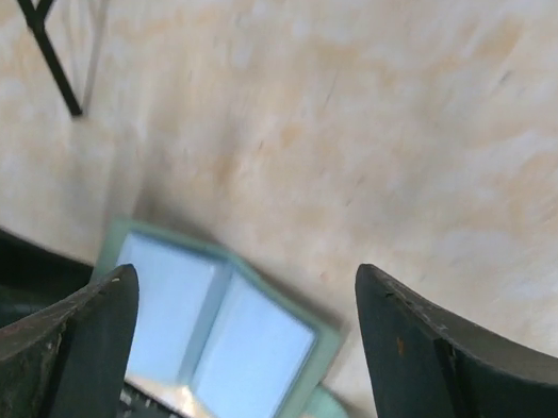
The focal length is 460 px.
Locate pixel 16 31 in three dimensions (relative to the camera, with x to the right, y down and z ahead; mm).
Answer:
(-200, -135, 339)

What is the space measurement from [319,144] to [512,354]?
0.184 meters

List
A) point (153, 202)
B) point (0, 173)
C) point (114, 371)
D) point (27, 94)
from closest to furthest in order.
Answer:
point (114, 371) → point (153, 202) → point (27, 94) → point (0, 173)

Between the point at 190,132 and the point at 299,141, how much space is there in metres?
0.074

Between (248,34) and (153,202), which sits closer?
(248,34)

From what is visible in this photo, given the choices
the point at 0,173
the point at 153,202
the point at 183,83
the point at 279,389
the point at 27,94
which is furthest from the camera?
the point at 0,173

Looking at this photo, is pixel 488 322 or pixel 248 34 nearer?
pixel 488 322

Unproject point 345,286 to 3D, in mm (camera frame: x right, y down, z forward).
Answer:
(37, 43, 259)

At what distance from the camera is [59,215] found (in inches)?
13.58

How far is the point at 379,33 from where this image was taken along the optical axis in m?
0.234

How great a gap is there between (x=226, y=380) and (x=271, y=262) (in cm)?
8.0

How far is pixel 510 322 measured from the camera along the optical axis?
0.745 feet

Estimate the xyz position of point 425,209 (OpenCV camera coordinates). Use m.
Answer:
(0.074, 0.000, 0.236)

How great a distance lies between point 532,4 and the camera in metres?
0.207

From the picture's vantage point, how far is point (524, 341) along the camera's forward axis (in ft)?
0.740

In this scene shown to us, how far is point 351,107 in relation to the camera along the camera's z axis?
9.63 inches

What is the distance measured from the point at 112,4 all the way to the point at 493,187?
10.16 inches

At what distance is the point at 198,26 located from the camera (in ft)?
0.903

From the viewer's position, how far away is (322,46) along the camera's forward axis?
9.71 inches

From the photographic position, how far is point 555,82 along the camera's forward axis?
207 millimetres

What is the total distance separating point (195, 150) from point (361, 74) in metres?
0.111

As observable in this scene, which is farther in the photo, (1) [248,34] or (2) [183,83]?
(2) [183,83]

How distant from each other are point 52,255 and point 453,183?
9.07 inches
